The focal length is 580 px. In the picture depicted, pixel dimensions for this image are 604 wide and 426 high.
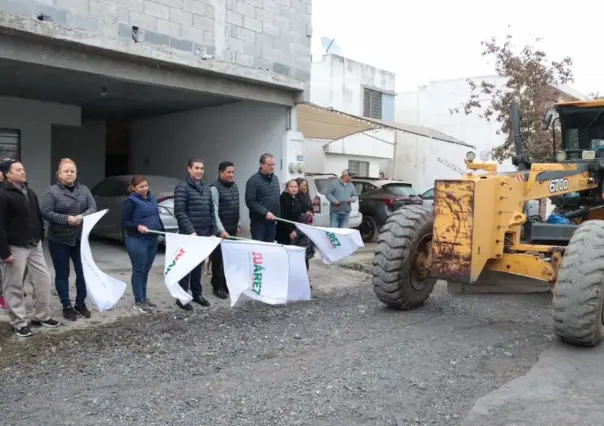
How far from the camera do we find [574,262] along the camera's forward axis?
198 inches

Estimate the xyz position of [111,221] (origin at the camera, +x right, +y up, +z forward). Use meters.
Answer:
(-3.55, -0.16, 10.76)

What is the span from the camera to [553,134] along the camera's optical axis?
23.9ft

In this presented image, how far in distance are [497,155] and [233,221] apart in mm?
10310

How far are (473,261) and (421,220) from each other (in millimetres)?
989

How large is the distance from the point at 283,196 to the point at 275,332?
2479 millimetres

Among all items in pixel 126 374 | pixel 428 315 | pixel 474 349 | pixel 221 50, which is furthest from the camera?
pixel 221 50

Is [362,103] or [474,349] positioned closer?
[474,349]

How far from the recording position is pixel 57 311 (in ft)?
20.0

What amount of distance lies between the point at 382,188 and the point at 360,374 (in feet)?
30.0

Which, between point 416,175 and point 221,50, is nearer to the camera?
point 221,50

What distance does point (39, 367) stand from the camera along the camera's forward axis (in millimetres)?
4559

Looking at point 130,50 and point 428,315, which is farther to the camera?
point 130,50

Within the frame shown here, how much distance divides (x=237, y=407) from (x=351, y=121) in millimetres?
9747

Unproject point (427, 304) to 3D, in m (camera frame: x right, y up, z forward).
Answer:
(1.49, -1.09, 6.86)

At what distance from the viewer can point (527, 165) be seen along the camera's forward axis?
705 cm

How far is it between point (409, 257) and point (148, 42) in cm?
481

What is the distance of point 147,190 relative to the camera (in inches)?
249

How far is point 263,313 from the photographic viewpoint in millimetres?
6434

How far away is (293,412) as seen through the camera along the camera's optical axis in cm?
380

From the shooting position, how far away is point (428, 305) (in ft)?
22.4

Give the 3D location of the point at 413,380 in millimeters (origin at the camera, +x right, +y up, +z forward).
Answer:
(856, -1286, 4430)

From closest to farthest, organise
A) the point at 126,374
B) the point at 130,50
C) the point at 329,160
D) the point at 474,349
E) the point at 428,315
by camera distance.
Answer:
the point at 126,374 → the point at 474,349 → the point at 428,315 → the point at 130,50 → the point at 329,160
